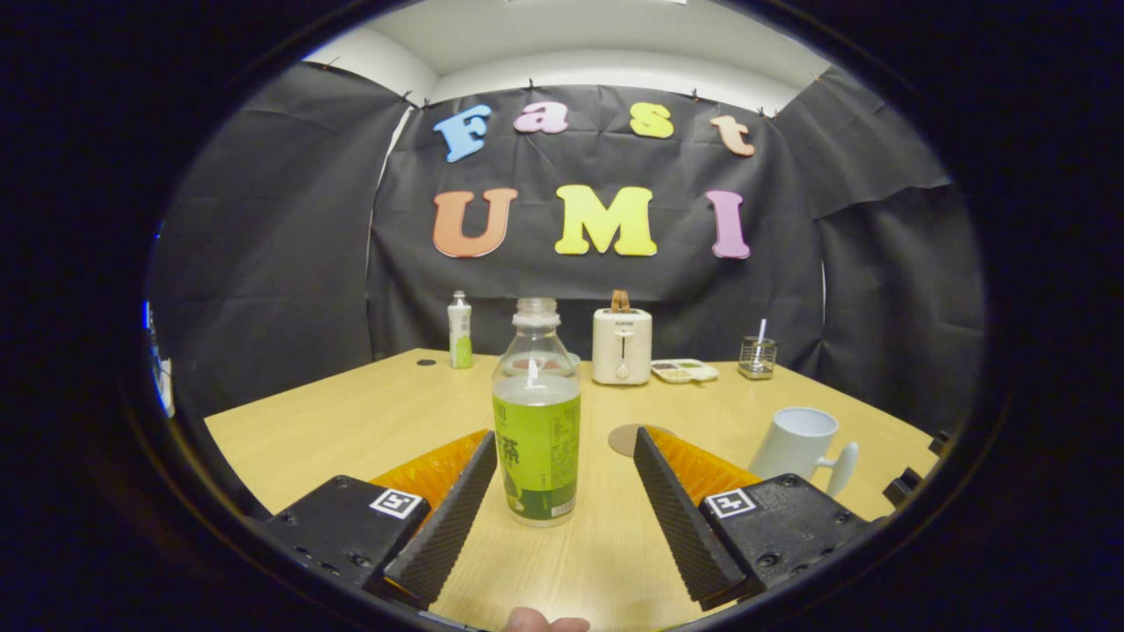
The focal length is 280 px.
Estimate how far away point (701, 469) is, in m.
0.093
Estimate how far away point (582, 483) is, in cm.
23.7
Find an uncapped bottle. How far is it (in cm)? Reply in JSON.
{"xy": [537, 422], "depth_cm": 15.2}
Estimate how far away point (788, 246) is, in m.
0.783
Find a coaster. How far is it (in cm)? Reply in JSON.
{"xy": [624, 438], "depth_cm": 33.7}
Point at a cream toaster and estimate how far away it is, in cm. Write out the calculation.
Location: (622, 346)
Edge pixels: (592, 345), (651, 347)
Size in pixels = √((651 − 592)² + (347 − 345)²) = 59 px
Physical size ≈ 12.2 cm
Depth = focal length × physical size ÷ size in pixels = 280 × 12.2 ÷ 59 = 57.9 cm
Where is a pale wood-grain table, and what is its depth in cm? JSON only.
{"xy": [351, 422], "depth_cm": 28.2}
